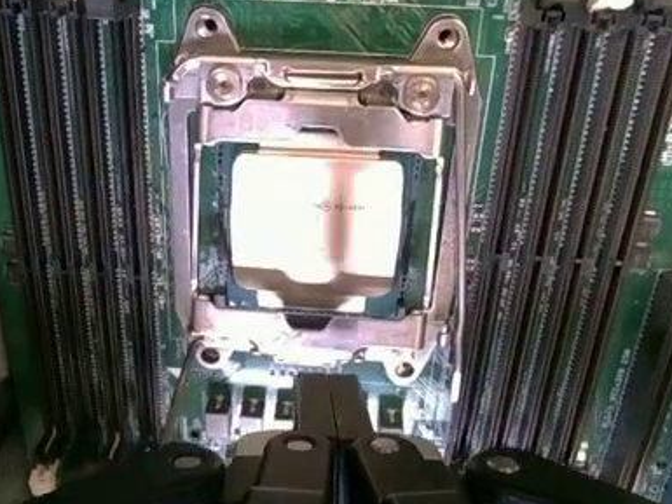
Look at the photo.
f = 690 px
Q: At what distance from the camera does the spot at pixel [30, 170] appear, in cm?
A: 17.4
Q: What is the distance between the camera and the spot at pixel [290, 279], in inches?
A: 7.2
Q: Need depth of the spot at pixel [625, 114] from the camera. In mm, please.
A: 166
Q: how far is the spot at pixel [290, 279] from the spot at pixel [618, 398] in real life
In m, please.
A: 0.102
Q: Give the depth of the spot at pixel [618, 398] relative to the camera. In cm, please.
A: 20.8
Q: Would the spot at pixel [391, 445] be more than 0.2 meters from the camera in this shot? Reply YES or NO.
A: NO
